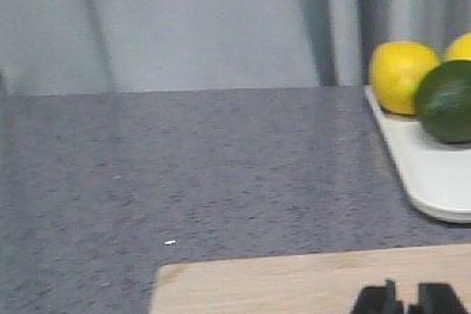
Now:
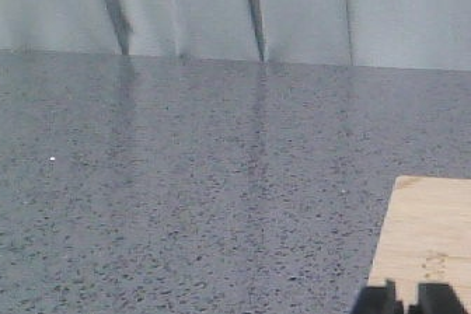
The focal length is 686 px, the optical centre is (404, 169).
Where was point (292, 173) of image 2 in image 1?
[42, 266]
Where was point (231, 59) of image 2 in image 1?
out of view
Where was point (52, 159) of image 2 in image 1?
out of view
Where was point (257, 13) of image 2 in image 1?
out of view
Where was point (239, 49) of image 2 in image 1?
out of view
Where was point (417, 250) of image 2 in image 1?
out of view
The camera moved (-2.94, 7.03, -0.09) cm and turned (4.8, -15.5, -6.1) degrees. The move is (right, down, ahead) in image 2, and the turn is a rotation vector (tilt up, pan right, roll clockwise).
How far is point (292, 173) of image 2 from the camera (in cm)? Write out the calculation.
In image 1: (42, 266)
Lens distortion: small
Without the rotation = (42, 266) rotated by (-4.8, 15.5, 6.1) degrees = (241, 287)
Disparity in y = 287 − 173 = 114 px
Pixels from centre = 287 − 169 = 118 px
Depth = (focal length × move down − pixels from centre × move ahead) ÷ disparity = (686 × 7.03 − 118 × (-0.09)) ÷ 114 = (4822.58 − (-10.62)) ÷ 114 = 4833.2 ÷ 114 = 42.4 cm
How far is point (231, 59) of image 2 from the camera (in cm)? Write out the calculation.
In image 1: out of view, so can't triangulate
Estimated depth ≈ 69.9 cm
